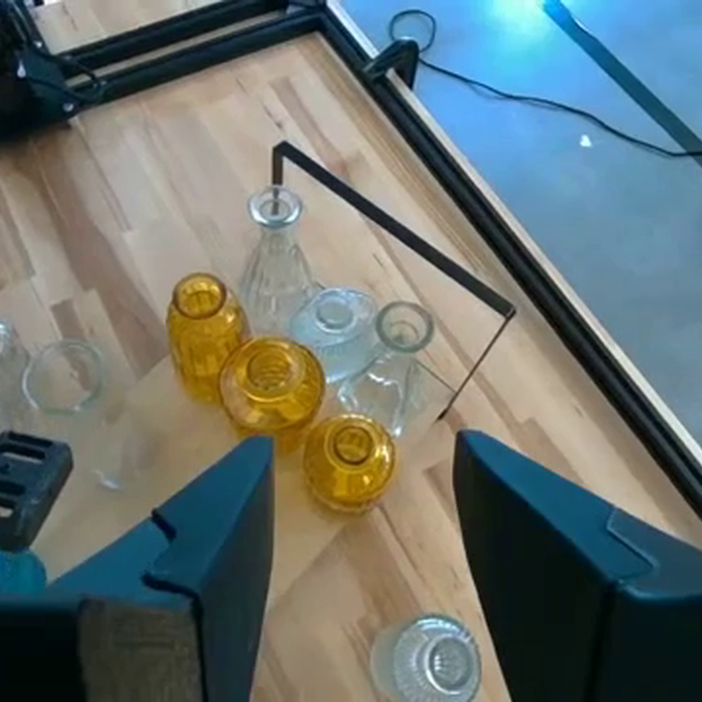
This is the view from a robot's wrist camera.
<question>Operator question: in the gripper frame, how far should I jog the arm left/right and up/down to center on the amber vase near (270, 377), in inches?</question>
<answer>It's 1.4 in to the left and 4.2 in down in the gripper's frame.</answer>
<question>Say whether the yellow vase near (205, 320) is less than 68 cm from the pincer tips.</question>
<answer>Yes.</answer>
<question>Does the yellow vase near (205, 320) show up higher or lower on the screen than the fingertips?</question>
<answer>In the photo, the yellow vase near (205, 320) appears higher than the fingertips.</answer>
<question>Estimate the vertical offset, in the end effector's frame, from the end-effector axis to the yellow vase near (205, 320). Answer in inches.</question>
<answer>It's 2.9 in down in the gripper's frame.</answer>
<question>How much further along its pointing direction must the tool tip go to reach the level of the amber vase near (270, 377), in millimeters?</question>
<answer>287 mm in the pointing direction.</answer>
